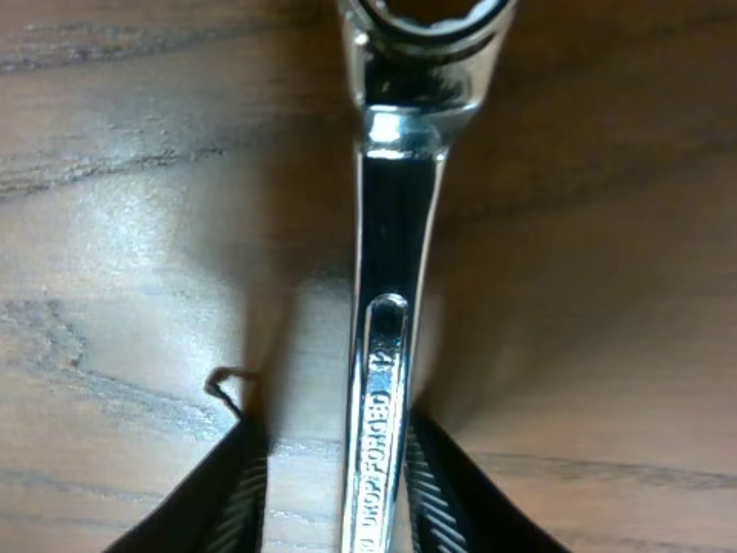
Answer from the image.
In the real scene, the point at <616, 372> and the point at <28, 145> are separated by 9.8 cm, point to point.
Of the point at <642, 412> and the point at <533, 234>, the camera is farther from the point at <642, 412>.
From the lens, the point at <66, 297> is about 7.6 cm away.
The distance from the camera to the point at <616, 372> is 8.9 cm.
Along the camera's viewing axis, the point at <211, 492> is 6.5 cm out.
